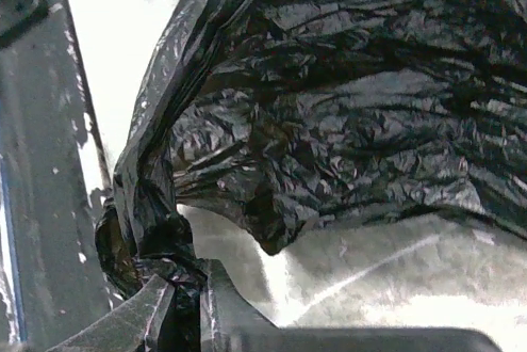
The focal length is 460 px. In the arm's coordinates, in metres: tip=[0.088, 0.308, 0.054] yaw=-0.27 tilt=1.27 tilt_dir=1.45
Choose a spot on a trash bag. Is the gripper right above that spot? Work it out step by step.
Trash bag: pixel (383, 90)
Spot straight below the gripper: (193, 269)
Offset right in the image ≈ 0.064 m
Offset up in the image ≈ 0.072 m
Image right, in the arm's axes = (cos(yaw), sin(yaw)) = (cos(-0.27), sin(-0.27)) = (0.964, -0.267)
Image up, in the arm's axes = (-sin(yaw), cos(yaw)) = (0.267, 0.964)
Move = offset right * image right + offset up * image up = 0.064 * (0.964, -0.267) + 0.072 * (0.267, 0.964) = (0.081, 0.052) m
Target = tip + move = (0.088, 0.308) + (0.081, 0.052) = (0.169, 0.360) m
Distance to move = sqrt(0.081^2 + 0.052^2) = 0.096 m
Lined up (within 0.02 m)? 0.096 >= 0.02, so no
